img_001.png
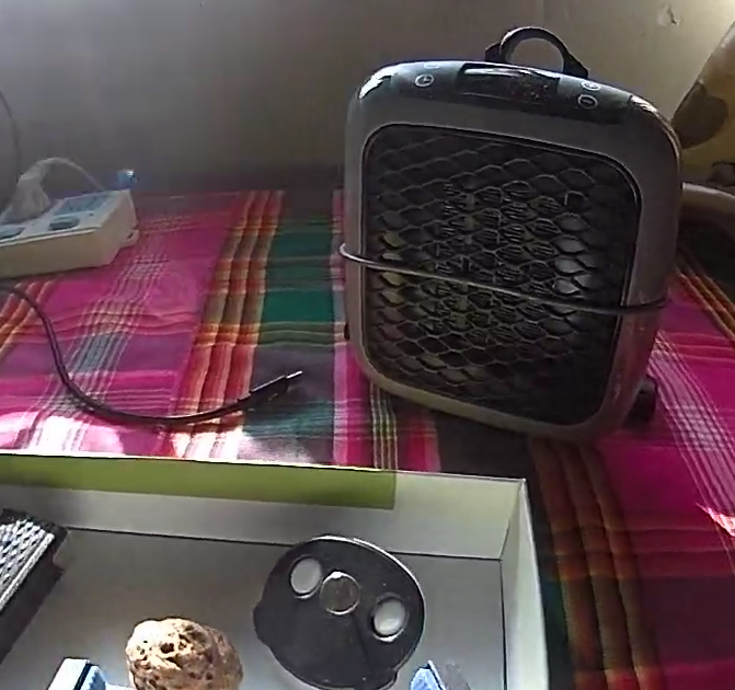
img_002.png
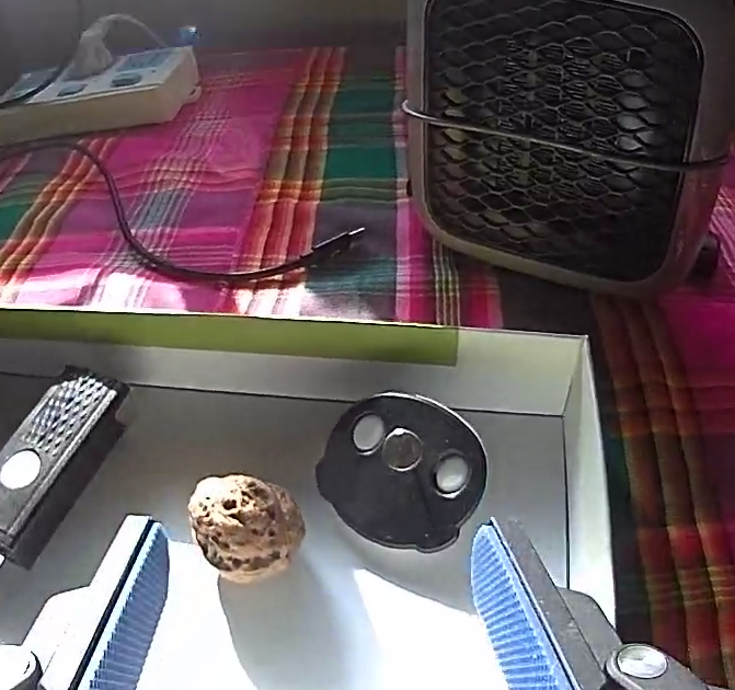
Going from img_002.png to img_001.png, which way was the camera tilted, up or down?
Up.
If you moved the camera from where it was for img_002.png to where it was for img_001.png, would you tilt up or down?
Up.
